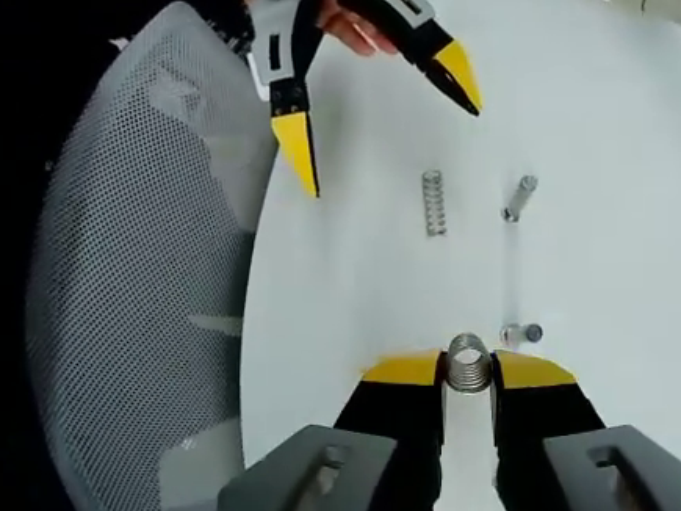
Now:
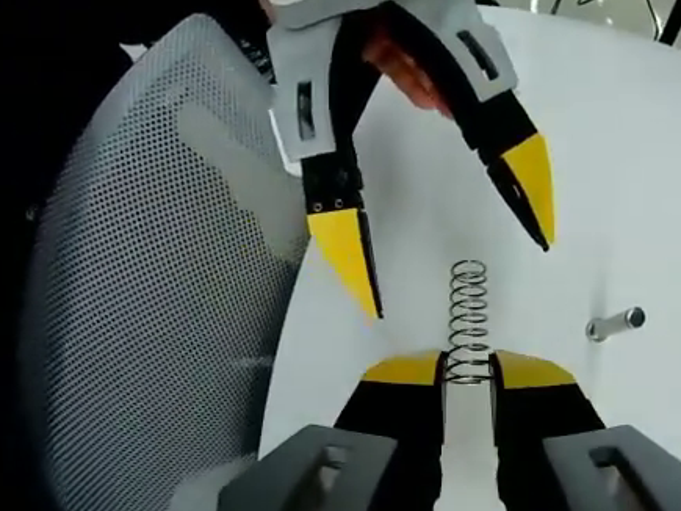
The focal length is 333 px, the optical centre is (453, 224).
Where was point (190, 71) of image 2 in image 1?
[173, 48]
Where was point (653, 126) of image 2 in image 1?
[562, 58]
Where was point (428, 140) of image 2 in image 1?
[365, 87]
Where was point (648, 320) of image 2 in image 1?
[567, 207]
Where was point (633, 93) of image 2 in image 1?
[543, 34]
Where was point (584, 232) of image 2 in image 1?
[501, 142]
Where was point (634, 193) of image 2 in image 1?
[545, 110]
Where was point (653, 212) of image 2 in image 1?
[563, 123]
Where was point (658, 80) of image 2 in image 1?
[569, 22]
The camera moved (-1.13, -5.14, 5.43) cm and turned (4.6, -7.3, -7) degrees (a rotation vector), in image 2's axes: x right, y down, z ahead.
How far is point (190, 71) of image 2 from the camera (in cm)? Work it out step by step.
Same point in image 1: (173, 48)
Lens distortion: too large to triangulate
Estimated depth ≈ 14.9 cm
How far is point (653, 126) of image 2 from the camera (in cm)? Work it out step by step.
Same point in image 1: (562, 58)
Lens distortion: too large to triangulate
Estimated depth ≈ 30.4 cm
